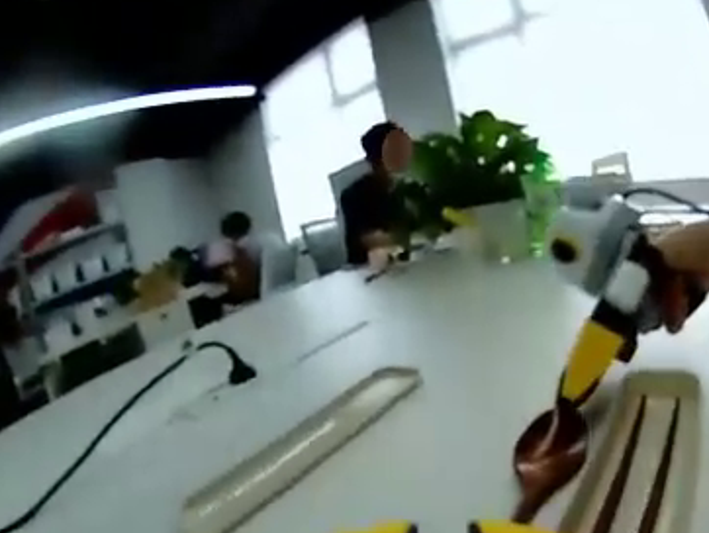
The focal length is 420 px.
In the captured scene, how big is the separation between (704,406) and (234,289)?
302.6cm

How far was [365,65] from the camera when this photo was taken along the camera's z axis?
3.271 metres

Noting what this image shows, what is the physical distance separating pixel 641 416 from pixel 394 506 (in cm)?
15.8

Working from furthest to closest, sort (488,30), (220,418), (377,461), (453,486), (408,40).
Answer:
(408,40), (488,30), (220,418), (377,461), (453,486)

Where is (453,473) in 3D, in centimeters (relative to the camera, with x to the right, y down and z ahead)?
(5.3, 11.7, 20.6)

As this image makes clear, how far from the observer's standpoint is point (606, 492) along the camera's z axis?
0.474 feet

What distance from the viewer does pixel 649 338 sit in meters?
0.295

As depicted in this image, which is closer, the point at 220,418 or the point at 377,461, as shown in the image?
the point at 377,461

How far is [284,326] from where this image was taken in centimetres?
75.4

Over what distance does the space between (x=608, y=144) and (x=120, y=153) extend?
5.397 metres

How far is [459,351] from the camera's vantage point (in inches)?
15.57

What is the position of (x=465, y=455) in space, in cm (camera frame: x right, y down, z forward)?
(6.4, 11.3, 22.0)

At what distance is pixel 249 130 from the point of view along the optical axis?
15.644 ft

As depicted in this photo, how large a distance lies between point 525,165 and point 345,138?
295.1 cm

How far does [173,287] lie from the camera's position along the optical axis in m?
2.848

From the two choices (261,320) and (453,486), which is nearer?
(453,486)

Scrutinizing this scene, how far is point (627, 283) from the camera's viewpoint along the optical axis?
0.215 metres

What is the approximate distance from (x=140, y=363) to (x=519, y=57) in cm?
263.1

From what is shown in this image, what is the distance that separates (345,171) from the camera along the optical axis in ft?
10.047

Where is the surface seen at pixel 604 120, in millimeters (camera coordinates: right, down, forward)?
(1397, -945, 2004)

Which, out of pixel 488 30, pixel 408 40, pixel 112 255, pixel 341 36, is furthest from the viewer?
pixel 112 255

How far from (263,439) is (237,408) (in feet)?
0.326

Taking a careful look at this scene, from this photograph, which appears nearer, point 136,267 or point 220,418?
point 220,418
